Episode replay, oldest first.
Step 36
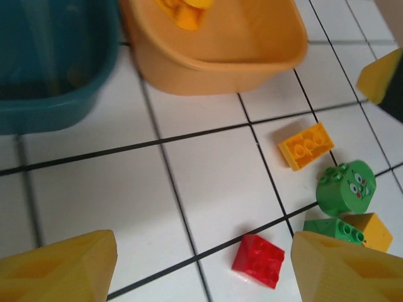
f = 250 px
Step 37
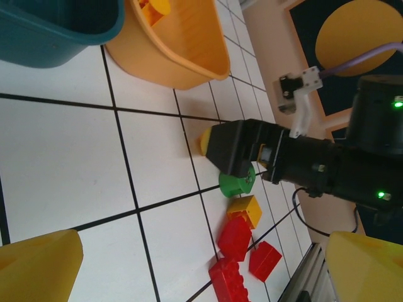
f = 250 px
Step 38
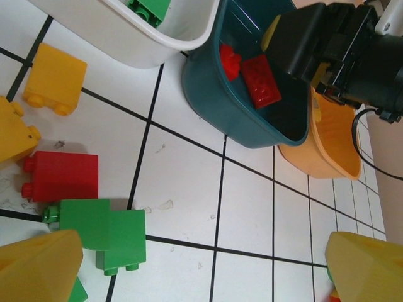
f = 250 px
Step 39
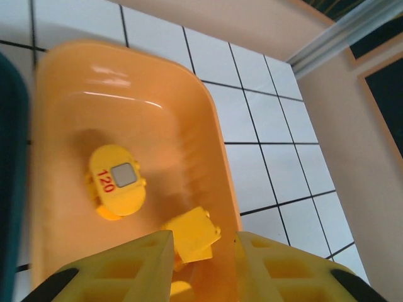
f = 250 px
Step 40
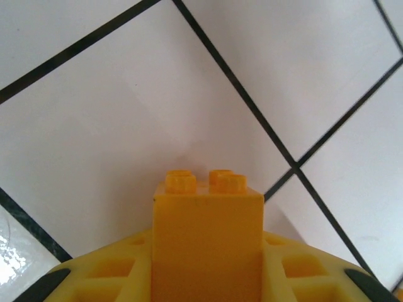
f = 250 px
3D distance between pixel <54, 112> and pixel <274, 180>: 9.9 centimetres
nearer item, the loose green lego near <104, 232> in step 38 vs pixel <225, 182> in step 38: The loose green lego near <104, 232> in step 38
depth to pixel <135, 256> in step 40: 7.1 centimetres
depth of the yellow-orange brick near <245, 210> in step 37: 32.7 centimetres
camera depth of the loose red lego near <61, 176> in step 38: 15.8 centimetres
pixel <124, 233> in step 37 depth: 21.1 centimetres
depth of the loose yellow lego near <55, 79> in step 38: 16.9 centimetres
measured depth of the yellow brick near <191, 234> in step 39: 19.7 centimetres
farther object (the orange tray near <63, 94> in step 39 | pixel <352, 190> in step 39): Pixel <352, 190> in step 39
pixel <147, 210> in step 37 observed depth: 23.7 centimetres
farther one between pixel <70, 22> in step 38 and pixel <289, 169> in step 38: Pixel <289, 169> in step 38
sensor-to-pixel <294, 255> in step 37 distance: 49.5 centimetres
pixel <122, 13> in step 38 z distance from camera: 15.9 centimetres
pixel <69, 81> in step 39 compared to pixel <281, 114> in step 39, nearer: Pixel <69, 81> in step 39
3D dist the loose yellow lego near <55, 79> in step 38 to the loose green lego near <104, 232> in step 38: 10.9 centimetres
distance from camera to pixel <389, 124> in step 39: 47.0 centimetres
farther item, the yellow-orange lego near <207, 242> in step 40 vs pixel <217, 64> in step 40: Pixel <217, 64> in step 40
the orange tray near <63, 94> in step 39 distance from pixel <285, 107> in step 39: 39.7 centimetres
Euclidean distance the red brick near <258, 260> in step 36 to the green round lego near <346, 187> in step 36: 11.9 centimetres
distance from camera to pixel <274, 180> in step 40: 12.0 centimetres
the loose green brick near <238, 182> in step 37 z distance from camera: 33.4 centimetres
